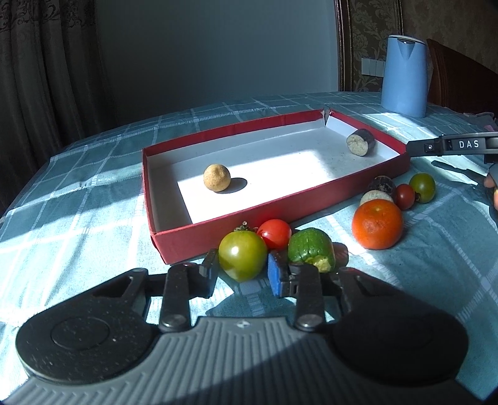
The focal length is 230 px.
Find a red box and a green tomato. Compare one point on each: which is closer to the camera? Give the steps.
Red box: pixel (298, 168), depth ≈ 28.0 cm
Green tomato: pixel (242, 252), depth ≈ 14.1 cm
Compare the depths: 14.1 < 28.0
Answer: green tomato
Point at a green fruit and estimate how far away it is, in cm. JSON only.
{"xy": [310, 245], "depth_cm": 14.1}
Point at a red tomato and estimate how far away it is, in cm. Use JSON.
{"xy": [405, 193], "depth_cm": 18.9}
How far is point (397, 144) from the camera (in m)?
0.262
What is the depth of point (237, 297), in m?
0.143
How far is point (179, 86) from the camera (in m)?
1.090
